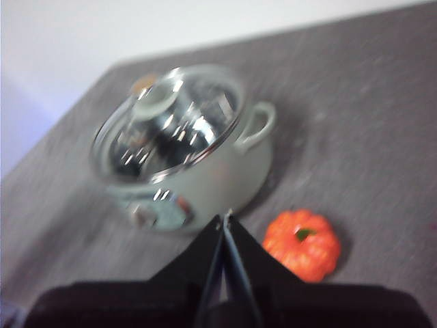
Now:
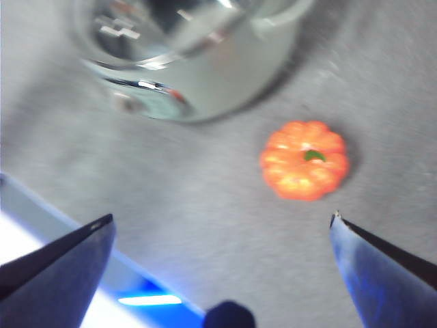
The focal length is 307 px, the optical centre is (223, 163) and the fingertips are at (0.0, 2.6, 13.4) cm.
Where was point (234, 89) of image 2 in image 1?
[229, 195]
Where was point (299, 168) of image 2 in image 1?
[296, 248]
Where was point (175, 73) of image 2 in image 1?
[181, 182]
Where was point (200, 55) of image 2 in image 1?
[198, 167]
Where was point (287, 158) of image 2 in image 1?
[284, 242]
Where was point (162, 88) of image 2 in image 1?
[172, 197]
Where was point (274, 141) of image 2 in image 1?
[271, 231]
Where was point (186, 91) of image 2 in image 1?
[190, 198]
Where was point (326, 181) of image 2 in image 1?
[322, 255]
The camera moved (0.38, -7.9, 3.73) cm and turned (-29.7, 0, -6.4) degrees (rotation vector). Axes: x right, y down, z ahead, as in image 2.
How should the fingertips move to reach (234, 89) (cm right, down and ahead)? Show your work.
In image 1: (229, 195)
Lens distortion: small
Without the rotation = (229, 195) rotated by (29.7, 0, 6.4) degrees = (235, 29)
Parallax in y = 29 − 89 = -60 px
Pixels from centre = 29 − 163 = -134 px
Depth = (focal length × move down − pixels from centre × move ahead) ÷ parallax = (307 × (-7.9) − (-134) × 3.73) ÷ (-60) = (-2425.3 − (-499.82)) ÷ (-60) = -1925.48 ÷ (-60) = 32.1 cm
Right of the camera = (x − centre x) × depth ÷ focal length = (234 − 223) × 32.1 ÷ 307 = 1.2 cm
Down from the camera = (y − centre y) × depth ÷ focal length = (89 − 163) × 32.1 ÷ 307 = -7.7 cm
From the fingertips = (right, down, depth) − fingertips = (1.2, -7.7, 32.1) − (0.0, 2.6, 13.4) = (1.2, -10.3, 18.7) cm
If I closed now, would that point be between the fingertips? no
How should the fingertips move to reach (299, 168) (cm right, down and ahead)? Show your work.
In image 1: (296, 248)
Lens distortion: small
Without the rotation = (296, 248) rotated by (29.7, 0, 6.4) degrees = (294, 93)
Parallax in y = 93 − 168 = -75 px
Pixels from centre = 93 − 163 = -70 px
Depth = (focal length × move down − pixels from centre × move ahead) ÷ parallax = (307 × (-7.9) − (-70) × 3.73) ÷ (-75) = (-2425.3 − (-261.1)) ÷ (-75) = -2164.2 ÷ (-75) = 28.9 cm
Right of the camera = (x − centre x) × depth ÷ focal length = (299 − 223) × 28.9 ÷ 307 = 7.2 cm
Down from the camera = (y − centre y) × depth ÷ focal length = (168 − 163) × 28.9 ÷ 307 = 0.5 cm
From the fingertips = (right, down, depth) − fingertips = (7.2, 0.5, 28.9) − (0.0, 2.6, 13.4) = (7.2, -2.1, 15.5) cm
If I closed now, would that point be between the fingertips? no
